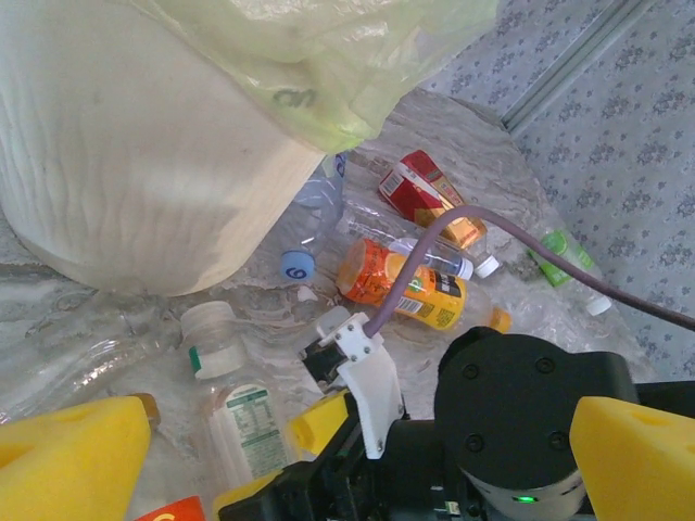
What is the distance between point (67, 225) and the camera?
26.4 centimetres

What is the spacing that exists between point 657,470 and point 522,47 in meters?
0.89

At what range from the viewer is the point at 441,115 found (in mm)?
780

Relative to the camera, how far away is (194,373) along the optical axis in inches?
12.01

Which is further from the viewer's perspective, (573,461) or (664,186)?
(664,186)

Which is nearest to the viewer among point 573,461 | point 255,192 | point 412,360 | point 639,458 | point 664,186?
point 639,458

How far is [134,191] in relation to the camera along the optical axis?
0.23 m

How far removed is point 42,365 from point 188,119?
219mm

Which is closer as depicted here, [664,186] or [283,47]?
[283,47]

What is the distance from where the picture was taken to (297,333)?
1.312ft

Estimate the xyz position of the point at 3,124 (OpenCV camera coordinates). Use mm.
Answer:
(-174, -68, 210)

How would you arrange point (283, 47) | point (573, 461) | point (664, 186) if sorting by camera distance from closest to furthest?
point (573, 461) → point (283, 47) → point (664, 186)

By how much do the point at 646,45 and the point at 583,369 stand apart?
857 mm

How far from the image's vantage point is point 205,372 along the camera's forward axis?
306 mm

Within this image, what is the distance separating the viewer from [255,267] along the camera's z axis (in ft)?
1.36

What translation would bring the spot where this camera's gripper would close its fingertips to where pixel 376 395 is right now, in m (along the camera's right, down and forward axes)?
(0.011, 0.034, 0.125)

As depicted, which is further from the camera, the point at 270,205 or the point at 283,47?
the point at 270,205

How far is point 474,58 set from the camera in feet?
2.55

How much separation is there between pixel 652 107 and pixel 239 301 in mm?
789

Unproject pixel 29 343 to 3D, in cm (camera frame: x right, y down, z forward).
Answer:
(-22.4, 5.7, 29.2)

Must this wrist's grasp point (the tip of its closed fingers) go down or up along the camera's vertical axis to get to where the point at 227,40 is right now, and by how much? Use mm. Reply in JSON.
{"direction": "up", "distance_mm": 113}

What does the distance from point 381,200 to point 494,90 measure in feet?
1.59

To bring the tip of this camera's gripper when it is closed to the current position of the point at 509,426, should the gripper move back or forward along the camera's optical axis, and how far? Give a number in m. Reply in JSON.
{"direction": "forward", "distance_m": 0.054}

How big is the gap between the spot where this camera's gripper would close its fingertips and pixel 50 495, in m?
0.06

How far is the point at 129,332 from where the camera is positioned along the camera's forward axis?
32.7cm

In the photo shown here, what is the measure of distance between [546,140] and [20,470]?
39.71 inches

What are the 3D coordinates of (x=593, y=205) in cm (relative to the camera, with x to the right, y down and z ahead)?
(47.3, -10.9, 83.1)
